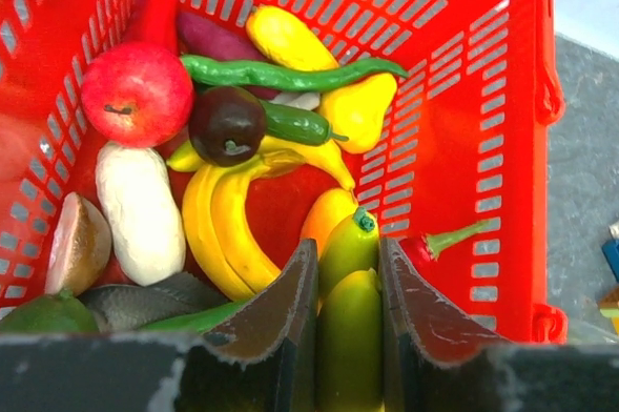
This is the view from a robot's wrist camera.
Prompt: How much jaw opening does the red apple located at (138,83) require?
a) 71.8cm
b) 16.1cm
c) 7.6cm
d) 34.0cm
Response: c

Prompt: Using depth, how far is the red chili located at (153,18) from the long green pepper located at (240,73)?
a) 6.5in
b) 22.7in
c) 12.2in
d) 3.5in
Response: d

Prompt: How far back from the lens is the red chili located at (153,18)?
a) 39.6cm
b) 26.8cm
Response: a

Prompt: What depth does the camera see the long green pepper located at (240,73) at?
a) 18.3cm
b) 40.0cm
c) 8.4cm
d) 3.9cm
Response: b

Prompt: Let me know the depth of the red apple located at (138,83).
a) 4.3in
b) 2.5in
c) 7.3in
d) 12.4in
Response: d

